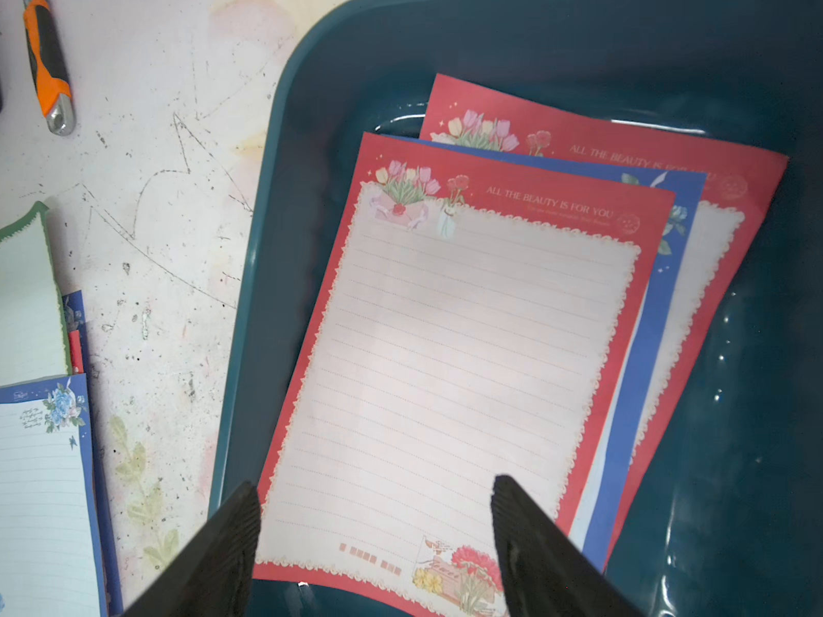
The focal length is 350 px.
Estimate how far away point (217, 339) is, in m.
0.258
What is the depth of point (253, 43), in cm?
25.8
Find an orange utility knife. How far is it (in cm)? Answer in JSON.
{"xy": [52, 82], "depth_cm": 29.8}
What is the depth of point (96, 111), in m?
0.300
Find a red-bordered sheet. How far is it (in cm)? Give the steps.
Position in the image: (487, 275)
Edge pixels: (305, 337), (602, 426)
Size in the image = sqrt((602 - 305)**2 + (426 - 337)**2) = 310 px
Actual size ~ 17.0 cm
Depth = focal length * actual size / size in the image = 350 * 17.0 / 310 = 19.2 cm
